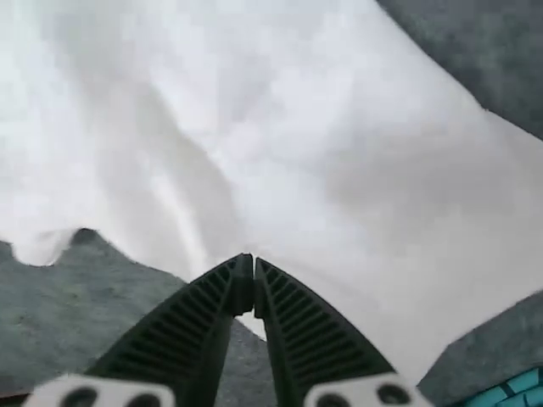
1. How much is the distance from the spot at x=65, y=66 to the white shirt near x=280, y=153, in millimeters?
Roughly 94 mm.
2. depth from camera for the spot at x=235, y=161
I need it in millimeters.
Roughly 172 mm.
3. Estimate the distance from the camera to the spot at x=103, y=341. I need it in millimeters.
Roughly 225 mm.
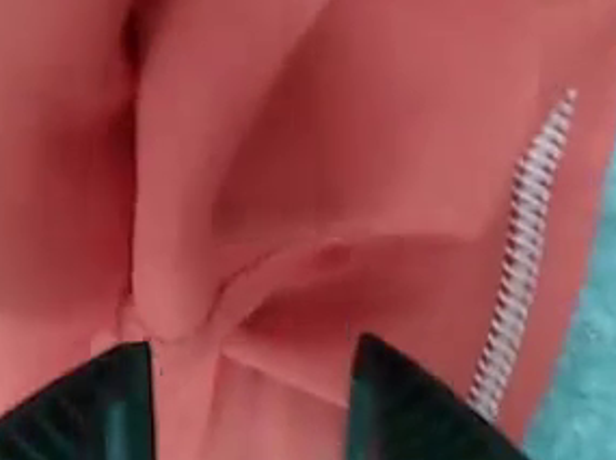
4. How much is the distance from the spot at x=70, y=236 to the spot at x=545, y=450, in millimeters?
Roughly 108 mm.
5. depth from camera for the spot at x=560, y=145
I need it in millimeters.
Roughly 175 mm.
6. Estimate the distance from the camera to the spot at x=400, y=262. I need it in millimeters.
Roughly 167 mm.
